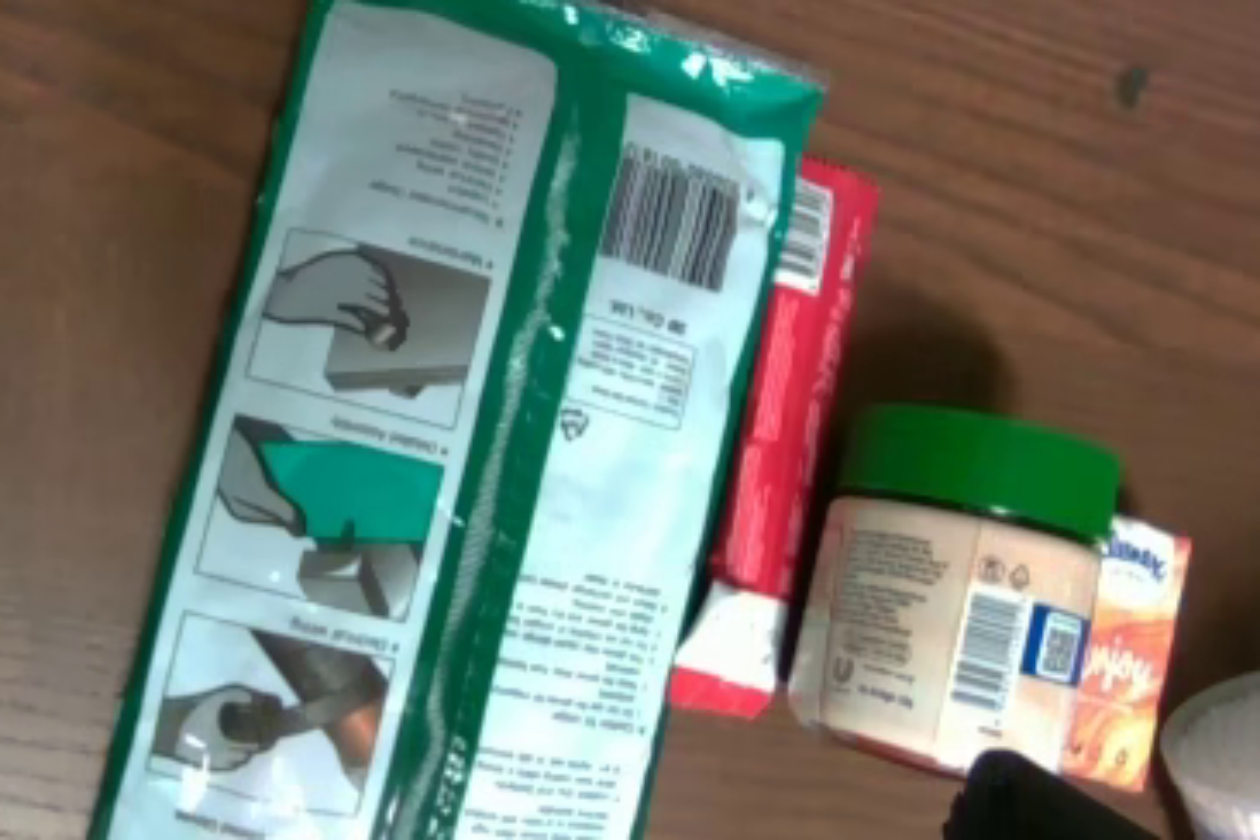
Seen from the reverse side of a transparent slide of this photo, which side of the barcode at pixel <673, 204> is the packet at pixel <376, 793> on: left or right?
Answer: Right
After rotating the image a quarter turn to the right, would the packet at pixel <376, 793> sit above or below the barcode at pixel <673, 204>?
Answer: Above
